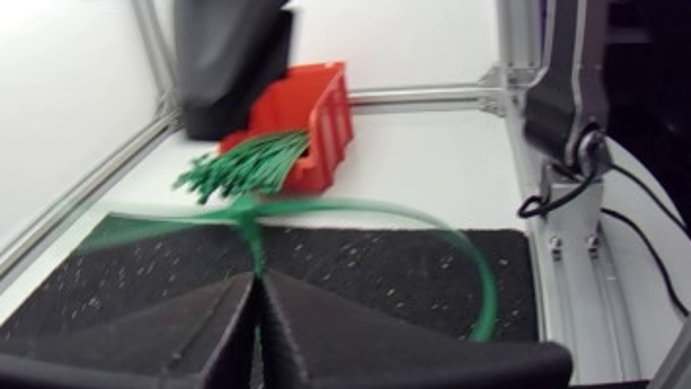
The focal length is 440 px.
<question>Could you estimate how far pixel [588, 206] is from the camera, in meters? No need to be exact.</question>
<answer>It's 0.39 meters away.</answer>
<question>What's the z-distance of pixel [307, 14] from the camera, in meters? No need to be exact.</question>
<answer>It's about 0.78 meters away.</answer>
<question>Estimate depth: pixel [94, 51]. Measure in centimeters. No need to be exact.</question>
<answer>That's 72 centimeters.</answer>
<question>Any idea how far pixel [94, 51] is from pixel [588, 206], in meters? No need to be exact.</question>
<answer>Approximately 0.84 meters.</answer>
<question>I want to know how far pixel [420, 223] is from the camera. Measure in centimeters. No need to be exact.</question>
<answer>About 53 centimeters from the camera.</answer>
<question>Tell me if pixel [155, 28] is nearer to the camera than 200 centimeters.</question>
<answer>yes</answer>
